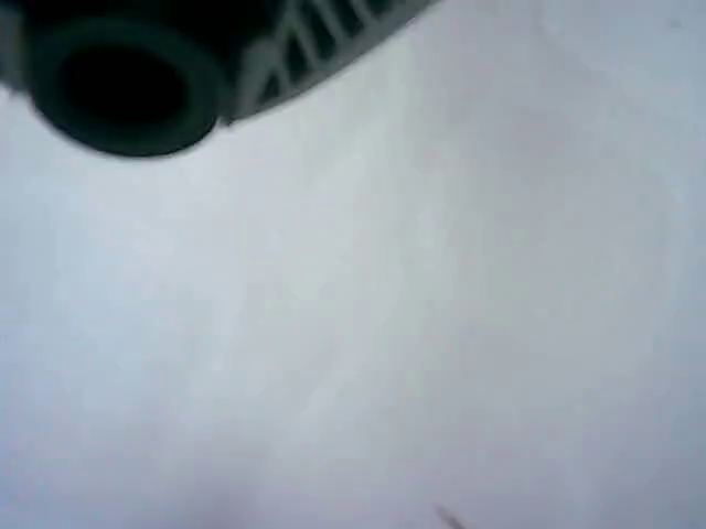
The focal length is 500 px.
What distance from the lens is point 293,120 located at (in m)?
0.197

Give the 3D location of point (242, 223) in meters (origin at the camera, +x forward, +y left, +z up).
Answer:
(0.214, 0.053, 0.018)

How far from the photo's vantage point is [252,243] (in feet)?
0.712

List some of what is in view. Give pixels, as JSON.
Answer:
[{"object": "sleeve", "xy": [122, 88]}]

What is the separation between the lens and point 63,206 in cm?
21.4

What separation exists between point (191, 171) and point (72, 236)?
0.064 meters

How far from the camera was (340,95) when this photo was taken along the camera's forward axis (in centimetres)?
19.2

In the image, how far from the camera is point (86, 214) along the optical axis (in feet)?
0.704

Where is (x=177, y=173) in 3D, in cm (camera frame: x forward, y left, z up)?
(20.6, 7.8, 3.8)

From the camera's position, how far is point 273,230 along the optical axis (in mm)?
214

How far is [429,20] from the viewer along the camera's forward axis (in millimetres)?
181

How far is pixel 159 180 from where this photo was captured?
0.682 feet
